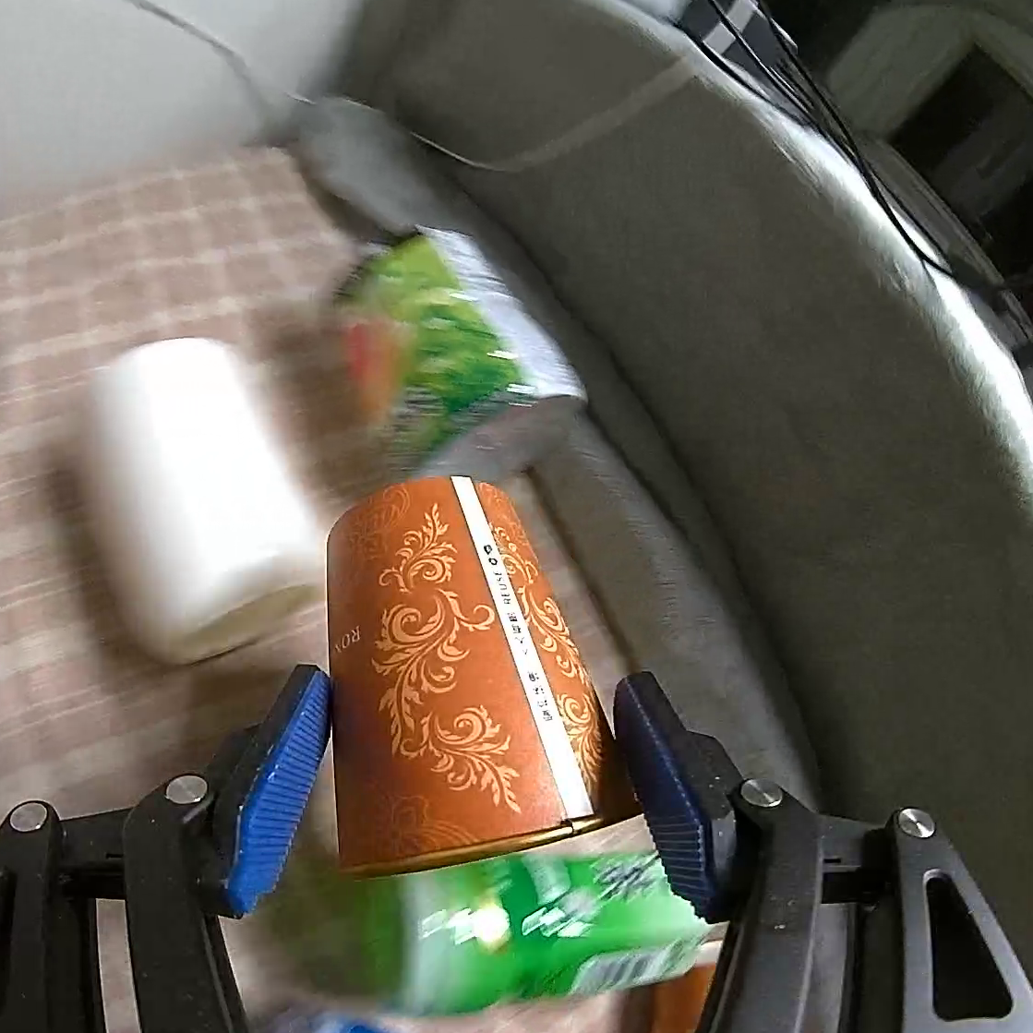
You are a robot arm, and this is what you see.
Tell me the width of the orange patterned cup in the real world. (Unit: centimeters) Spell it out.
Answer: five centimetres
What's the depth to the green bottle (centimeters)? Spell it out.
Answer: fourteen centimetres
